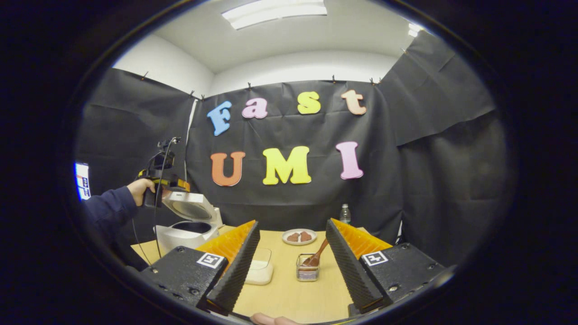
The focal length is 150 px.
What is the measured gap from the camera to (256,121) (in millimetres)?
1113

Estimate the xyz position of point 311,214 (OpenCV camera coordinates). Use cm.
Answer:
(15.2, 37.7, 93.5)

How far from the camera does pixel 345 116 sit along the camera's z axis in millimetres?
1018

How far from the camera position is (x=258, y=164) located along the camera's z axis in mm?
1069

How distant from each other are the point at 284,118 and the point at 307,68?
120.7cm

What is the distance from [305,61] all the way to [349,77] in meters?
0.933

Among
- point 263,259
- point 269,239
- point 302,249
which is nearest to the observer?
point 263,259

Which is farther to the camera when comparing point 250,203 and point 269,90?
point 269,90

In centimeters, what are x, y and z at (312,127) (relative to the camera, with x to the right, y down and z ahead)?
(17.6, -32.8, 105.8)

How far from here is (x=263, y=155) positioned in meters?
1.079

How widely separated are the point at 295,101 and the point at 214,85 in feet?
5.534

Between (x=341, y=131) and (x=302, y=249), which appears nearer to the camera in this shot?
(x=302, y=249)

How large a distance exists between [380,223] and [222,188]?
1.268 metres

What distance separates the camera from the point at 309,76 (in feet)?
4.933

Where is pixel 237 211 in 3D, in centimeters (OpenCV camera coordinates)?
(-39.2, 39.5, 100.0)

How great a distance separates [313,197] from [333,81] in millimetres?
1162

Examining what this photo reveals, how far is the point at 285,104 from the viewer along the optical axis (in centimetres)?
110.4

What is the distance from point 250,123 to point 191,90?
141.9cm

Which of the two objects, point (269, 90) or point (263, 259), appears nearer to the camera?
point (263, 259)

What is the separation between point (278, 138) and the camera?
108.2 centimetres

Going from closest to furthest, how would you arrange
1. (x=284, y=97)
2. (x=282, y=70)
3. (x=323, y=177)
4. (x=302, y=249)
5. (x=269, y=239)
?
1. (x=302, y=249)
2. (x=269, y=239)
3. (x=323, y=177)
4. (x=284, y=97)
5. (x=282, y=70)

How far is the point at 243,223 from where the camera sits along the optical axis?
0.973 m

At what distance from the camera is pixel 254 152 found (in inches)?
42.90
